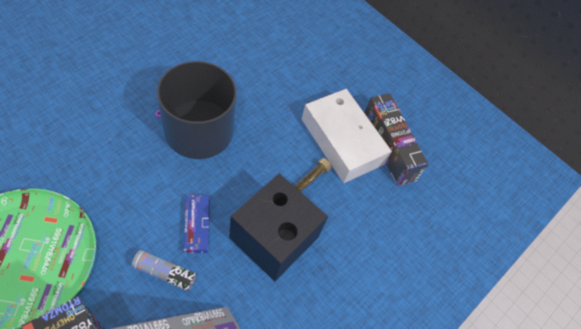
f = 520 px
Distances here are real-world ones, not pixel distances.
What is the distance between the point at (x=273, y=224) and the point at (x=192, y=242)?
~0.103m
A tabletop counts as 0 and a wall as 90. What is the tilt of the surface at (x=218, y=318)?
~54 degrees
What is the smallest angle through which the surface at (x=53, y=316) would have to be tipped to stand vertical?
~90 degrees
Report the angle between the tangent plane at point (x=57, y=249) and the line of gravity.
~90 degrees
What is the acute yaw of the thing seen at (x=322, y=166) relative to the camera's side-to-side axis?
~46 degrees
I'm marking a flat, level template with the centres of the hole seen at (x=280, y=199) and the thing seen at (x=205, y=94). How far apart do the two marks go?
~0.166m
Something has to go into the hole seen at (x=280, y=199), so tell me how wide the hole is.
~0.018m
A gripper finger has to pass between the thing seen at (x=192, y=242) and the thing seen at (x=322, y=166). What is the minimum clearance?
~0.095m
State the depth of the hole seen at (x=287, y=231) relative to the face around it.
~0.021m
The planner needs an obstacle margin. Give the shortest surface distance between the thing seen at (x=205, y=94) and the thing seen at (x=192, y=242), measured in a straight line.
~0.057m
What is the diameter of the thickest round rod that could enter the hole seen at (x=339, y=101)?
~0.012m
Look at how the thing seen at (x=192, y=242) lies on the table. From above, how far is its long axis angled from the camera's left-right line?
~86 degrees
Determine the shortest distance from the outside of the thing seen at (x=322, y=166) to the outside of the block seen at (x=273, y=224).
~0.010m
